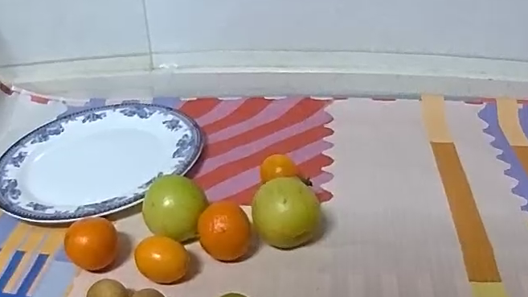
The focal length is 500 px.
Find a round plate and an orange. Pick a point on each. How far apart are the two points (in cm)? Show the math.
Round plate: at (93, 160), depth: about 47.1 cm
Orange: at (223, 225), depth: about 33.5 cm
Gap in the image plane: about 15.9 cm
Depth gap = 47.1 - 33.5 = 13.6 cm
Straight-line distance = sqrt(gap in the image plane^2 + depth gap^2) = sqrt(15.9^2 + 13.6^2) = 20.9 cm
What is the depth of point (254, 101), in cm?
54.9
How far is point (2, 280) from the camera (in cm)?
33.3
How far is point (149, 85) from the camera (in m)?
0.562
